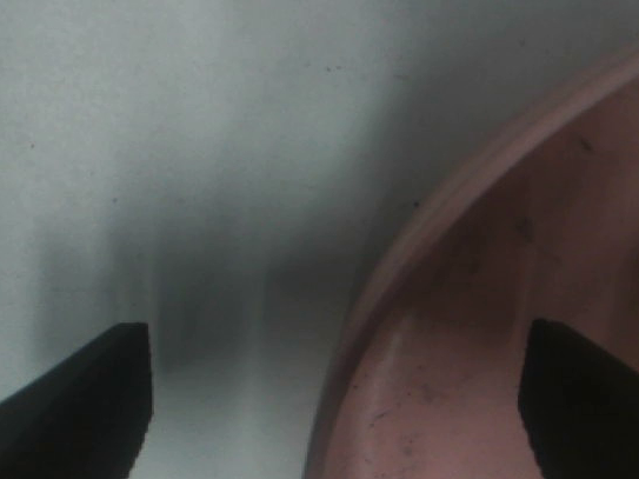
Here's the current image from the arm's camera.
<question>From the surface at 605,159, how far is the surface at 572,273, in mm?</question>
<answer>26</answer>
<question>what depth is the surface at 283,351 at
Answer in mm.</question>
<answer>138</answer>
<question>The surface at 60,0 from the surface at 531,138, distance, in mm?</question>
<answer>95</answer>
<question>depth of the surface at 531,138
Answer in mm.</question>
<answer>119</answer>
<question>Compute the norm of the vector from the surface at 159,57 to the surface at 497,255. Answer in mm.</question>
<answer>80</answer>
